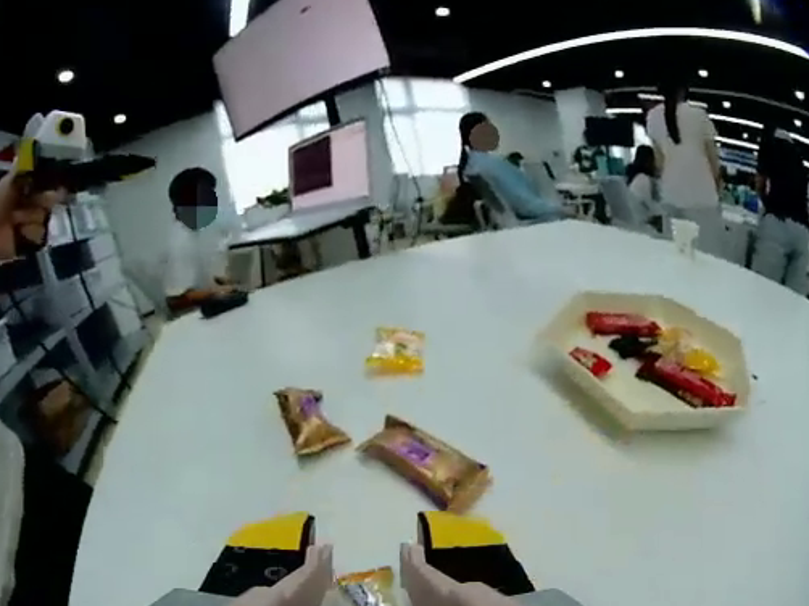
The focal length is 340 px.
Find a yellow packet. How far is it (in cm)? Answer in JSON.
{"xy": [398, 352], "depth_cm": 31.3}
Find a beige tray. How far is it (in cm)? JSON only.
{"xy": [642, 411], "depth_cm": 15.7}
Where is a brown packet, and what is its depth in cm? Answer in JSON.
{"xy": [452, 479], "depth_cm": 17.6}
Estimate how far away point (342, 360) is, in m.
0.35
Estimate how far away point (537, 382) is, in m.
0.25
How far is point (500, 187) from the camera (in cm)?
158.5
